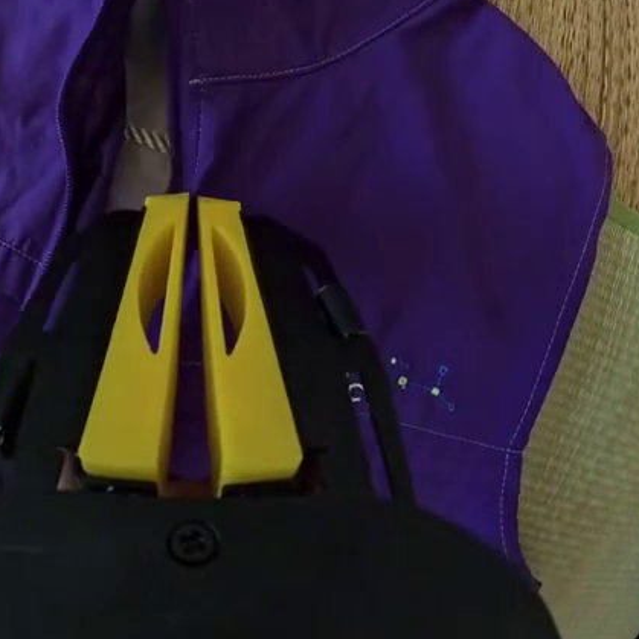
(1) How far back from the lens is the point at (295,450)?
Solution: 7.1 centimeters
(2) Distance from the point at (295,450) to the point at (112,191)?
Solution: 19.1 centimeters
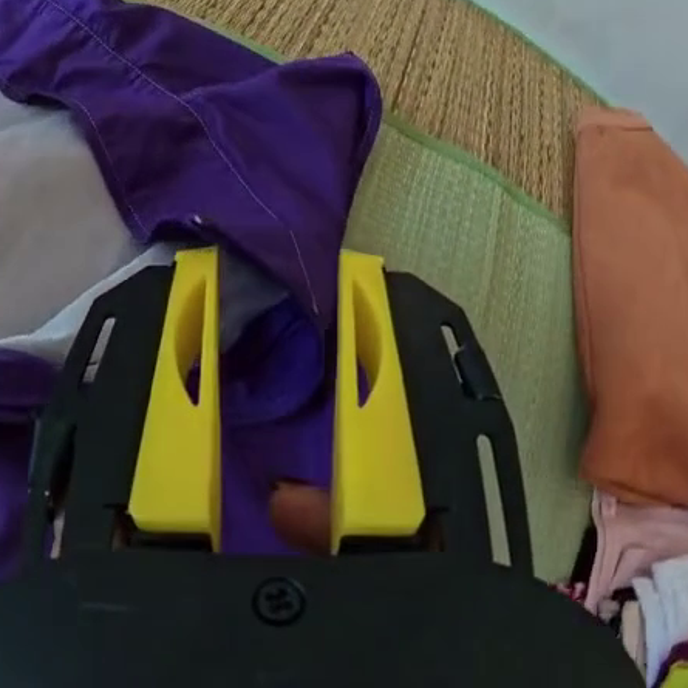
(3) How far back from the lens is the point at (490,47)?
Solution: 44.1 centimeters
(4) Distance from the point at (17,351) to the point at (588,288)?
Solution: 45.5 centimeters
